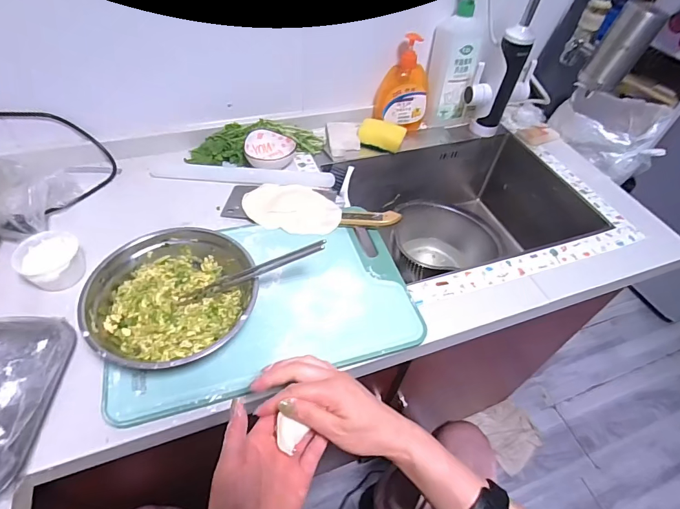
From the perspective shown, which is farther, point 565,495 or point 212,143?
point 565,495

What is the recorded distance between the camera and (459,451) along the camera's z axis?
65.2 cm

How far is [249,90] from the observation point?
966 mm

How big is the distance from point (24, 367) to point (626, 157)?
103.6 cm

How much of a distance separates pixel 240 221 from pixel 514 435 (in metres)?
1.050

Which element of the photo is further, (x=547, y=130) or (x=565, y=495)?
(x=565, y=495)

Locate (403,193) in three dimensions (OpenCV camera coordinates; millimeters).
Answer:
(145, -139, 895)

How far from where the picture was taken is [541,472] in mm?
1137

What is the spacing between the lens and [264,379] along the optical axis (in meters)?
0.395

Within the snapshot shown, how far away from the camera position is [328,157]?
757 mm

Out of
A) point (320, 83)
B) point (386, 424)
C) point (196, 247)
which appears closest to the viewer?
point (386, 424)

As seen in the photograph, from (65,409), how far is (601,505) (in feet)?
4.376

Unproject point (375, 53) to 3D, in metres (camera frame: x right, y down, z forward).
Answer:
(0.082, -0.459, 0.896)

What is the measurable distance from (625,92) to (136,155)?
1582 millimetres

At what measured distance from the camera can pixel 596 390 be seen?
1.297 meters

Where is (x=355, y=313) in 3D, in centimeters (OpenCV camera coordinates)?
(2.0, 8.0, 52.9)

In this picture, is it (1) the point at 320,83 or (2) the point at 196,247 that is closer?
(2) the point at 196,247

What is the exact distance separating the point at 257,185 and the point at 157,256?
0.725 ft

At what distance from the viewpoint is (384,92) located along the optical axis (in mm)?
785

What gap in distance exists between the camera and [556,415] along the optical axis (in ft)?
4.063

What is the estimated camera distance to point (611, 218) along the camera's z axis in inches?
27.48

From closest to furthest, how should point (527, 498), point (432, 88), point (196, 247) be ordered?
point (196, 247) < point (432, 88) < point (527, 498)

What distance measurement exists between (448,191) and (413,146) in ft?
0.662
